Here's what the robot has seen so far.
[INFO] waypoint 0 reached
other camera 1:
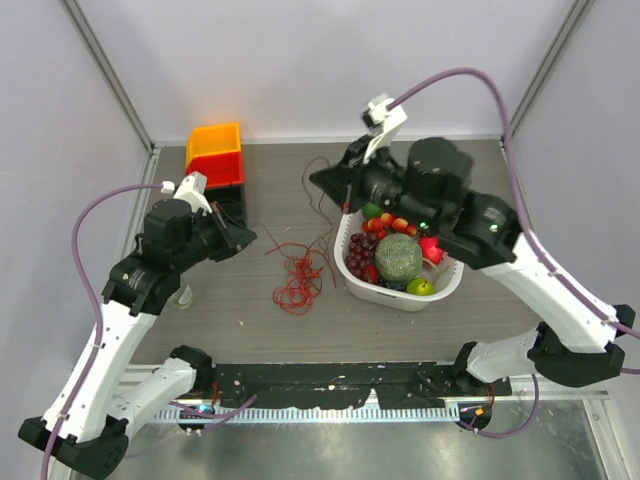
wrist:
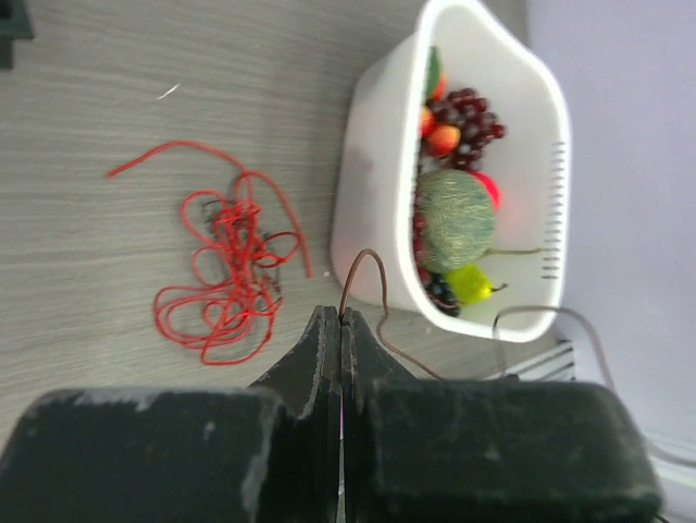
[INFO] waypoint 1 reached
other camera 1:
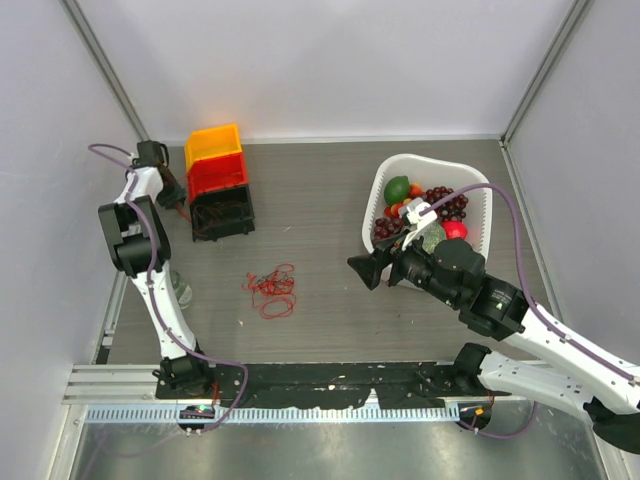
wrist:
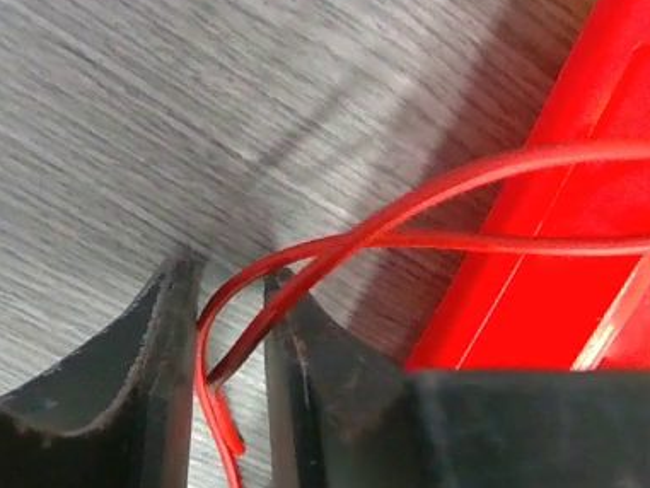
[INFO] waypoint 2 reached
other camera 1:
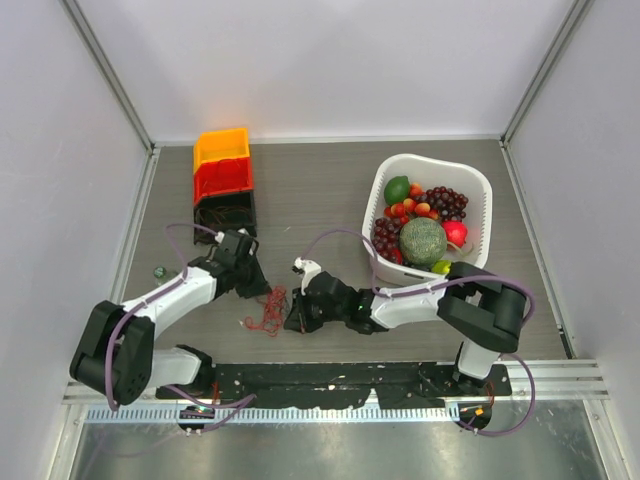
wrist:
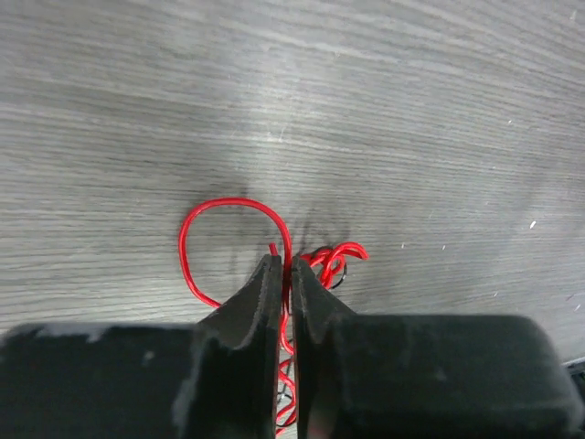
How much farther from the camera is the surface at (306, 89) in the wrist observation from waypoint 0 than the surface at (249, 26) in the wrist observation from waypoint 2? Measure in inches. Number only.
14.2

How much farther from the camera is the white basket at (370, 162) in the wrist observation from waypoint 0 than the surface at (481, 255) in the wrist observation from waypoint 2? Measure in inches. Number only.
7.6

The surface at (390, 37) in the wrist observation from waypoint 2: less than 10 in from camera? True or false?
true

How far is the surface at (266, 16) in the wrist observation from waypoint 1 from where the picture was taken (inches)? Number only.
5.1

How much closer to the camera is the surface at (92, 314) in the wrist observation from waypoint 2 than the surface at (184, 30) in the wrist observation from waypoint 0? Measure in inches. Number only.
9.9

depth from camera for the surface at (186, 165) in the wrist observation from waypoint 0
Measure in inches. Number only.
15.5

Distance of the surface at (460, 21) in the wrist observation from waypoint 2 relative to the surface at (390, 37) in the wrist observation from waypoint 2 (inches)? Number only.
1.3

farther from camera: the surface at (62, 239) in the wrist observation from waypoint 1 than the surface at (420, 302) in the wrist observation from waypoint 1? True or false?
false

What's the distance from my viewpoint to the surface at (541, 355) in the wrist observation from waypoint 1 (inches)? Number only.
5.3

